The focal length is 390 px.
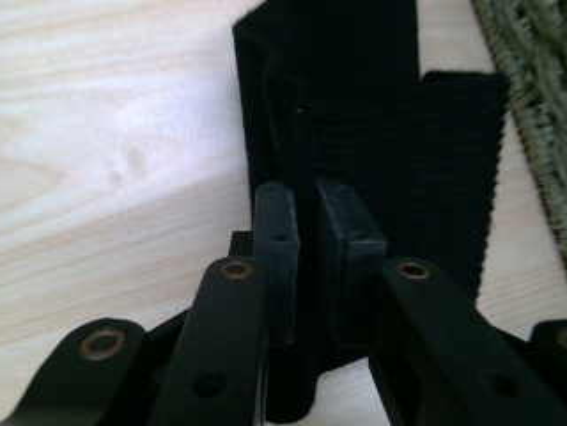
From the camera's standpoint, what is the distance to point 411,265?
0.078 metres

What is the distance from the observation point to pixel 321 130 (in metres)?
0.101

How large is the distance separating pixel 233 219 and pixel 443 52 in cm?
10.1

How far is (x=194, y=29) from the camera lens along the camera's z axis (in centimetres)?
13.7

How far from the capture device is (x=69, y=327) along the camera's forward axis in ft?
0.397

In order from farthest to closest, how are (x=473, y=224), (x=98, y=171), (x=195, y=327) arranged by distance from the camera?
1. (x=98, y=171)
2. (x=473, y=224)
3. (x=195, y=327)

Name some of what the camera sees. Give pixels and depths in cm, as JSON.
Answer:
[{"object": "black ribbed fabric sock", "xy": [378, 151], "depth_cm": 10.8}]

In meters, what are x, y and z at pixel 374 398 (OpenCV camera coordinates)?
(0.030, 0.061, 0.128)

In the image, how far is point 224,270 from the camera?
7.7 centimetres

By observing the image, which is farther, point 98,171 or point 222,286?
point 98,171

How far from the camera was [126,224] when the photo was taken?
12.7cm

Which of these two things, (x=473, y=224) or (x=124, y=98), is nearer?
(x=473, y=224)

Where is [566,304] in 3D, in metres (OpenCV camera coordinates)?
(0.100, 0.032, 0.137)

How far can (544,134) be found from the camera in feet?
0.431

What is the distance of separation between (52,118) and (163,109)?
37mm

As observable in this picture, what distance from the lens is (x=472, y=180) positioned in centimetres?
10.9

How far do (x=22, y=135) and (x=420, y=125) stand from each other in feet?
0.426

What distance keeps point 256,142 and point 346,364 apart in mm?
75
